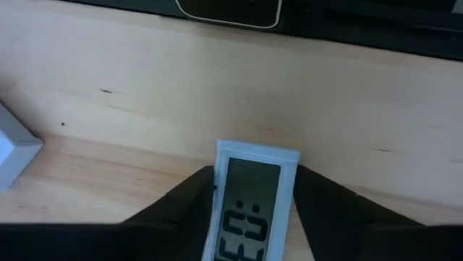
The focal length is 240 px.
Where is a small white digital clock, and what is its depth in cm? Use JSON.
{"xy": [255, 177], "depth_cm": 8.8}
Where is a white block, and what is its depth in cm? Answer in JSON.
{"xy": [19, 145], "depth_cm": 10.0}
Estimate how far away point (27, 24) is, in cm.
11.3
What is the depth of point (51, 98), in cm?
11.2
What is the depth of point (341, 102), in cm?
9.6
